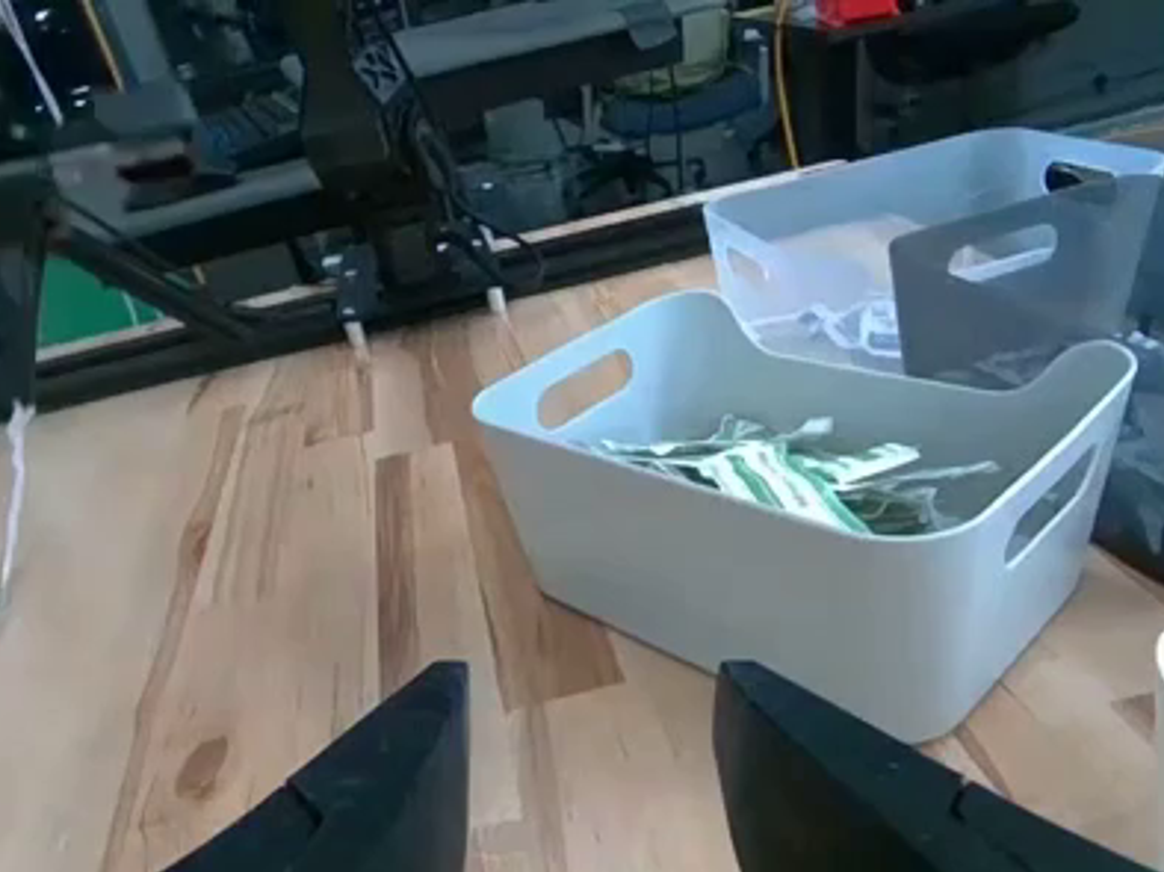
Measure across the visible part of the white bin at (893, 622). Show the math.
Physical size ≈ 19.7 cm
Edges: (500, 479), (1081, 551)
Size in the image = √((1081 - 500)² + (551 - 479)²) = 585 px
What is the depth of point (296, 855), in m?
0.063
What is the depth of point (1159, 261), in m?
0.453
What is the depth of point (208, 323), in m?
0.730
